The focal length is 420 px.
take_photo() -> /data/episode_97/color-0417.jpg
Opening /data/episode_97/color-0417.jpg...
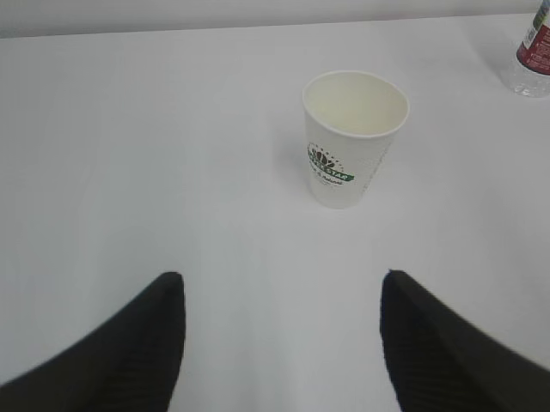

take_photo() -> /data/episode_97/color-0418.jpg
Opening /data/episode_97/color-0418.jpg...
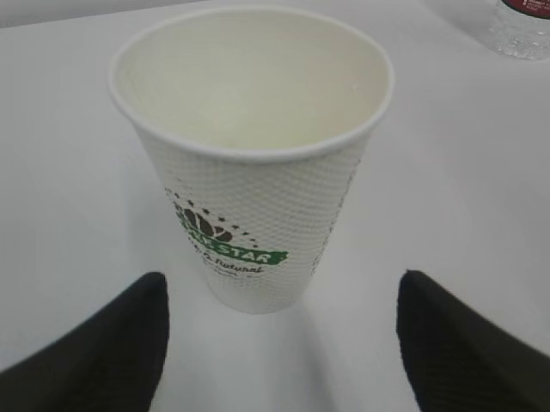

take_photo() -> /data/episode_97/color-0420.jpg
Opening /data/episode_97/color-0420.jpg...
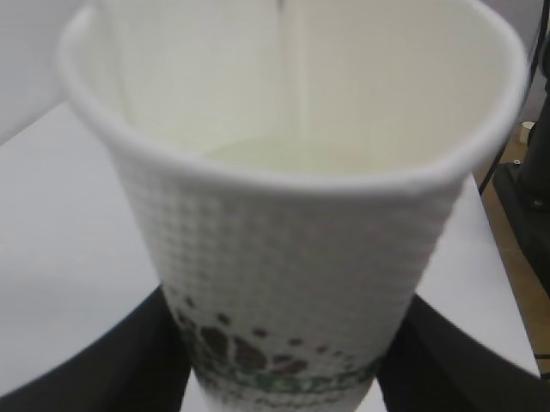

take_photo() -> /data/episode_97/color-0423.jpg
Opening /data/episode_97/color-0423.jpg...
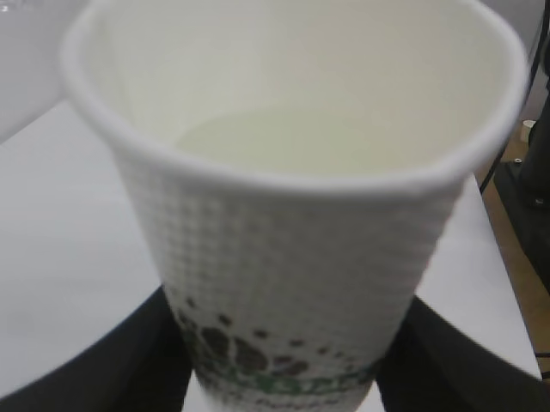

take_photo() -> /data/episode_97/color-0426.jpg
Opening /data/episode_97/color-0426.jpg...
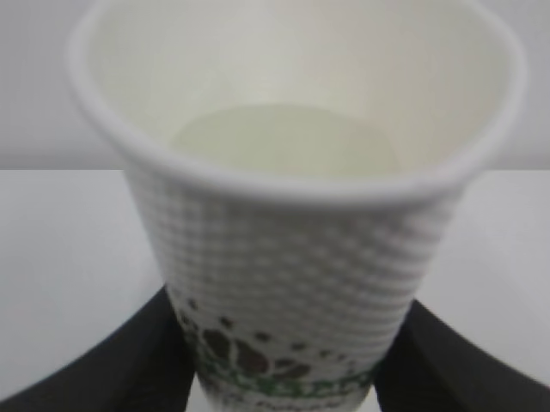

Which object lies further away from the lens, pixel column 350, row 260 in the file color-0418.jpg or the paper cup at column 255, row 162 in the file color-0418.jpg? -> As for pixel column 350, row 260 in the file color-0418.jpg and the paper cup at column 255, row 162 in the file color-0418.jpg, the farther away is pixel column 350, row 260 in the file color-0418.jpg.
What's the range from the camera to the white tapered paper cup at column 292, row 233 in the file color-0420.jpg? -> From the lens, the white tapered paper cup at column 292, row 233 in the file color-0420.jpg is about 56 mm away.
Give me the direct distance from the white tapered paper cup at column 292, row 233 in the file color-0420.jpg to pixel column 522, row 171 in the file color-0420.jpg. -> A string stretched from the white tapered paper cup at column 292, row 233 in the file color-0420.jpg to pixel column 522, row 171 in the file color-0420.jpg would measure 416 mm.
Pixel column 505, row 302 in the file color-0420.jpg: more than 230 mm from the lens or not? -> Yes.
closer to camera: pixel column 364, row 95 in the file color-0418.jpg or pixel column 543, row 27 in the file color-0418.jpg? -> Checking pixel column 364, row 95 in the file color-0418.jpg against pixel column 543, row 27 in the file color-0418.jpg, the one with less depth is pixel column 364, row 95 in the file color-0418.jpg.
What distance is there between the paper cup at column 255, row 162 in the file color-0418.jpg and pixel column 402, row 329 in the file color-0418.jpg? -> The direct distance between the paper cup at column 255, row 162 in the file color-0418.jpg and pixel column 402, row 329 in the file color-0418.jpg works out to 60 mm.
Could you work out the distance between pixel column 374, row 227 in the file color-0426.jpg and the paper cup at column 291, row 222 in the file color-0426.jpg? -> The Euclidean distance from pixel column 374, row 227 in the file color-0426.jpg to the paper cup at column 291, row 222 in the file color-0426.jpg measures 13 mm.
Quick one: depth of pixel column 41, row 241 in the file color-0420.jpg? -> From where the picture was taken, pixel column 41, row 241 in the file color-0420.jpg is about 400 mm away.
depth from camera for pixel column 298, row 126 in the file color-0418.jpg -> Pixel column 298, row 126 in the file color-0418.jpg lies at roughly 190 mm from the camera.
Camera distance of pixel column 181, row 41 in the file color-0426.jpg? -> Pixel column 181, row 41 in the file color-0426.jpg lies at roughly 104 mm from the camera.
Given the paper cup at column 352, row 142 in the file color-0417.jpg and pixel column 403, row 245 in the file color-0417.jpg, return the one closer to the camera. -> In the depth comparison of the paper cup at column 352, row 142 in the file color-0417.jpg and pixel column 403, row 245 in the file color-0417.jpg, the closer one is the paper cup at column 352, row 142 in the file color-0417.jpg.
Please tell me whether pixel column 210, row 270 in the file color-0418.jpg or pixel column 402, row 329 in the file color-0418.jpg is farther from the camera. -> Depth comparison of pixel column 210, row 270 in the file color-0418.jpg and pixel column 402, row 329 in the file color-0418.jpg: the farther is pixel column 210, row 270 in the file color-0418.jpg.
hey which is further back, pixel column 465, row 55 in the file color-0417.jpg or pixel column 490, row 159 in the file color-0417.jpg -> Seen from the camera, of pixel column 465, row 55 in the file color-0417.jpg and pixel column 490, row 159 in the file color-0417.jpg the further one is pixel column 465, row 55 in the file color-0417.jpg.
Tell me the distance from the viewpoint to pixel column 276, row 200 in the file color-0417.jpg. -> Pixel column 276, row 200 in the file color-0417.jpg is at a depth of 441 mm.
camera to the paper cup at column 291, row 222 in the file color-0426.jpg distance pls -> From the lens, the paper cup at column 291, row 222 in the file color-0426.jpg is about 57 mm away.
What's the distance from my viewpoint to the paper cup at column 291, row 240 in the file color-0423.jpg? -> The paper cup at column 291, row 240 in the file color-0423.jpg appears at a camera distance of 57 mm.
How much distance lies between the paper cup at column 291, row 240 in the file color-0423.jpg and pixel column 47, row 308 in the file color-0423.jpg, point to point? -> A string stretched from the paper cup at column 291, row 240 in the file color-0423.jpg to pixel column 47, row 308 in the file color-0423.jpg would measure 343 mm.
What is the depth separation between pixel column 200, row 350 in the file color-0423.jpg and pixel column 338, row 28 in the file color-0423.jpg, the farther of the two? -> The offset in depth of pixel column 338, row 28 in the file color-0423.jpg relative to pixel column 200, row 350 in the file color-0423.jpg is 20 mm.
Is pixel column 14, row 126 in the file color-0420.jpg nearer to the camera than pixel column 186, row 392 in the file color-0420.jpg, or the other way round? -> From the camera's viewpoint, the closer of pixel column 186, row 392 in the file color-0420.jpg and pixel column 14, row 126 in the file color-0420.jpg is pixel column 186, row 392 in the file color-0420.jpg.
